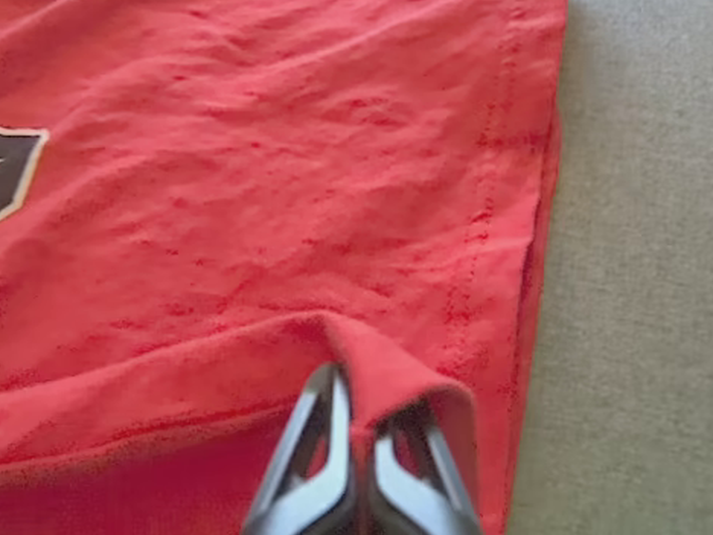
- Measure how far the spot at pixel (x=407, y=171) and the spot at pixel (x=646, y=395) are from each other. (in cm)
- The spot at pixel (x=646, y=395) lies at a distance from the spot at pixel (x=407, y=171) of about 8.3 cm.
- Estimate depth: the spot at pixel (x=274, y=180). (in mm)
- The distance between the lens and the spot at pixel (x=274, y=180) is 199 mm.
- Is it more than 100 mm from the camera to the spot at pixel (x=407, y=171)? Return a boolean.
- true
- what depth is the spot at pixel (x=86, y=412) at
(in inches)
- The spot at pixel (x=86, y=412) lies at roughly 5.9 in from the camera.
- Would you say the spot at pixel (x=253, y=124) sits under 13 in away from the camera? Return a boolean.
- true
